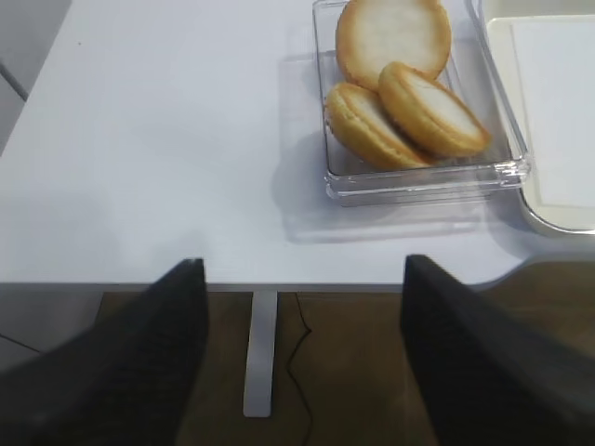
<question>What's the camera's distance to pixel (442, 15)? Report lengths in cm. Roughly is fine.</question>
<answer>38 centimeters</answer>
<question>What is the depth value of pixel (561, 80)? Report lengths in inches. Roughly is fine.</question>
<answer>16 inches</answer>
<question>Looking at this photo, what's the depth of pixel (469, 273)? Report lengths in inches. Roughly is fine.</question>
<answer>12 inches</answer>
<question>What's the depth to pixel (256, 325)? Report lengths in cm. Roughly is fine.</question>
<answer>119 centimeters</answer>
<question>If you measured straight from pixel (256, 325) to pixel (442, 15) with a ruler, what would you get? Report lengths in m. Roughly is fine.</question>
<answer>0.97 meters</answer>
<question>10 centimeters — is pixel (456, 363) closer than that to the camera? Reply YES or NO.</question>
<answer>YES</answer>
